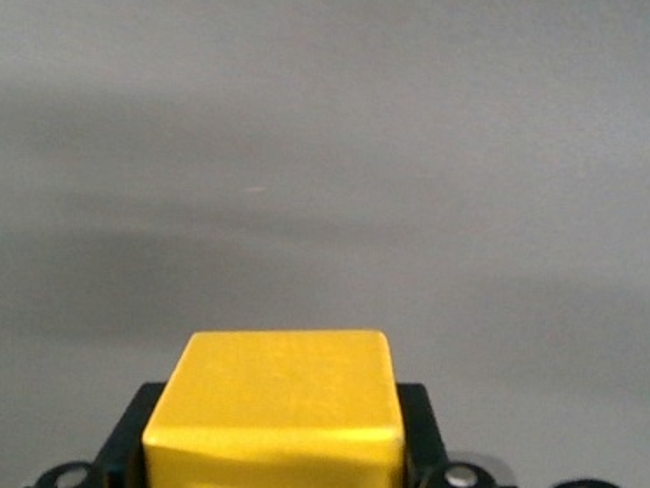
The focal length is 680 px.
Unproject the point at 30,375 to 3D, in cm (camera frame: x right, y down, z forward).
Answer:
(-15.1, 6.7, 34.7)

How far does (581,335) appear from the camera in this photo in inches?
13.38

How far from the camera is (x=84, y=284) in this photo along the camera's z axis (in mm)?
330

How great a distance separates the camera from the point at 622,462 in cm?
36.4

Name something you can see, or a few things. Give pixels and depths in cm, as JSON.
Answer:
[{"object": "block", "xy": [276, 457], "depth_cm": 12.5}]

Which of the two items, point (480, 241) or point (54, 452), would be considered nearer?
point (480, 241)

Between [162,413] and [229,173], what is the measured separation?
0.193 metres

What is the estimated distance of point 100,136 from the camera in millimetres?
306

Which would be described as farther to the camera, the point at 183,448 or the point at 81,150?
the point at 81,150

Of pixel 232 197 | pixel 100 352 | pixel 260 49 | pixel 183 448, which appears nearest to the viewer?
pixel 183 448

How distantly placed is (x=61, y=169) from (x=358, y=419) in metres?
0.233

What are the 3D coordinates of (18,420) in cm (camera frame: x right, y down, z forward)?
(-16.0, 9.2, 35.6)

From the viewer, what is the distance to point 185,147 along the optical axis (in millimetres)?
308

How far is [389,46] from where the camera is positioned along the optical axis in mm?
293

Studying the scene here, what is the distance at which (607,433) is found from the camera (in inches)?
14.11

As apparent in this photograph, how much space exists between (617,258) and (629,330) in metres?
0.039

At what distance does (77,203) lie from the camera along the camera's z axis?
31.6cm

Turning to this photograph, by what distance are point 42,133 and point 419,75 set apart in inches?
6.87
